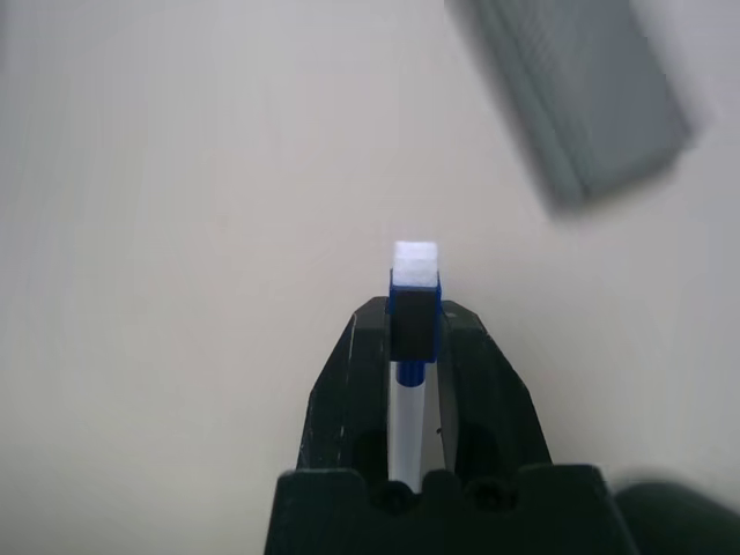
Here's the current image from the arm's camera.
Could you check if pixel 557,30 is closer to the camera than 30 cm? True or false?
True

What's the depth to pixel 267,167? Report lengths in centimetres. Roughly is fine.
Estimated at 18 cm.

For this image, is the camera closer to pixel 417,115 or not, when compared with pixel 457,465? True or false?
False

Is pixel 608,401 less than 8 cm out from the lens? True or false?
False

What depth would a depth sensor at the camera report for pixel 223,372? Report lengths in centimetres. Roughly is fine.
Roughly 18 cm from the viewpoint.

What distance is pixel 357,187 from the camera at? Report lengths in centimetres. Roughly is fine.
Close to 18 cm.

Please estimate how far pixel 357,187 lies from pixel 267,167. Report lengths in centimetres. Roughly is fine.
Best guess: 4 cm.

